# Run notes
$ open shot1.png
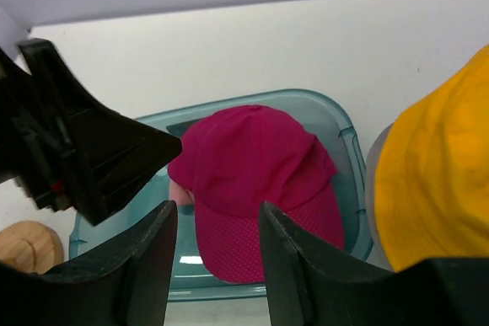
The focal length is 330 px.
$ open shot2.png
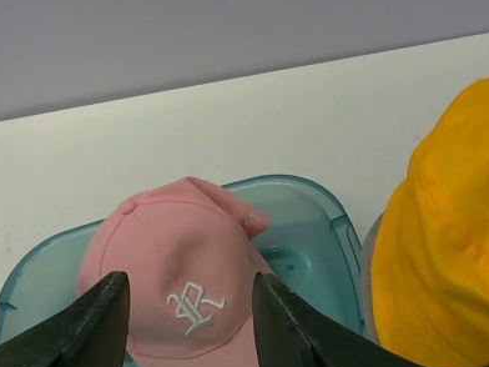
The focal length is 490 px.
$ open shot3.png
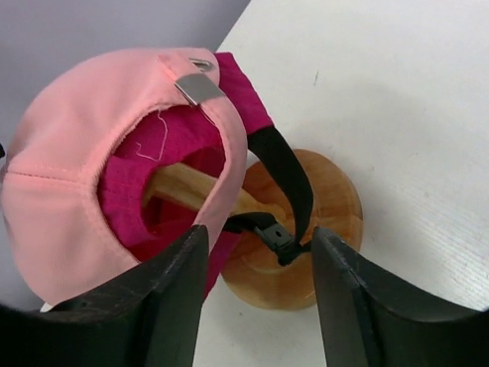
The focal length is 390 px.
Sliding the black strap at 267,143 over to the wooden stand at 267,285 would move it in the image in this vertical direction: down.
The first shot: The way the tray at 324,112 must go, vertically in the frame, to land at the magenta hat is down.
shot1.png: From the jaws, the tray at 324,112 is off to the right as seen in the photo.
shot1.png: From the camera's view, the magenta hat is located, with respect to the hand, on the right.
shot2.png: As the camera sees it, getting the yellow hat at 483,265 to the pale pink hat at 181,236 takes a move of 0.145 meters to the left, 0.005 meters up and 0.188 meters forward.
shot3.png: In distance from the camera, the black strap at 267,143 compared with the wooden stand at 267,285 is closer.
